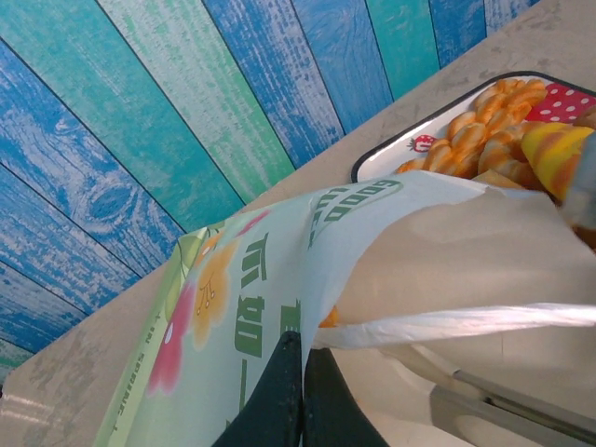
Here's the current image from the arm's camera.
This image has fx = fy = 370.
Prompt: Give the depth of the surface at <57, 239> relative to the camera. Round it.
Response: It's 46 centimeters away.

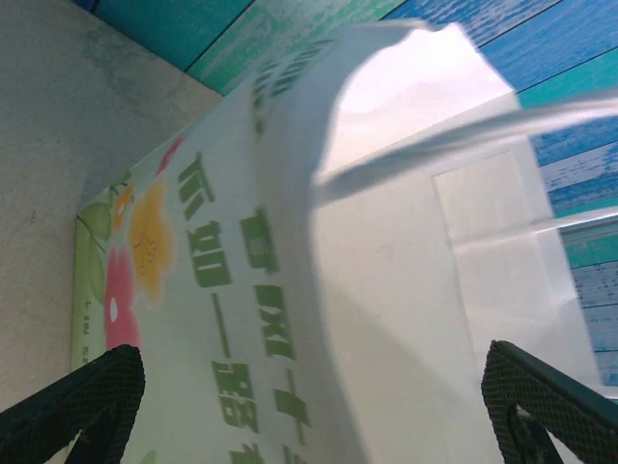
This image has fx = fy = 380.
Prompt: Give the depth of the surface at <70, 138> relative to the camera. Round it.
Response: It's 28 centimeters away.

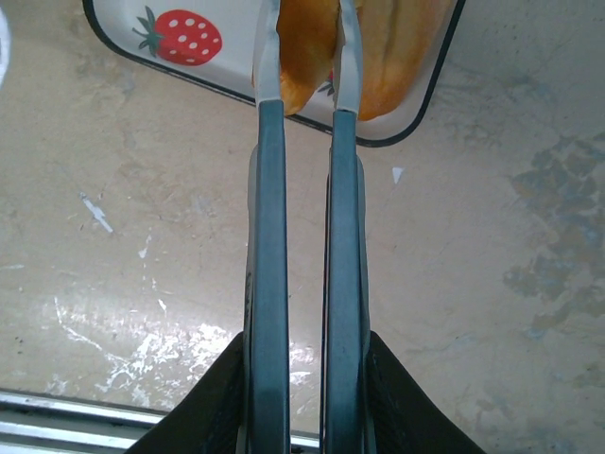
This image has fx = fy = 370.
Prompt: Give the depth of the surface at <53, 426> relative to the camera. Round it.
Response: It's 30 centimeters away.

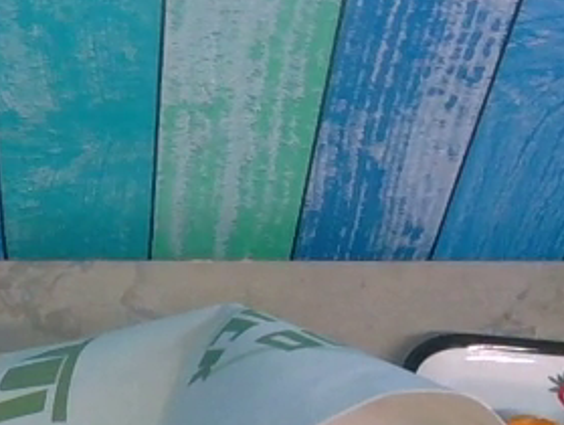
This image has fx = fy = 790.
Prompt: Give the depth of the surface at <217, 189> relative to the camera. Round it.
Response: It's 50 centimeters away.

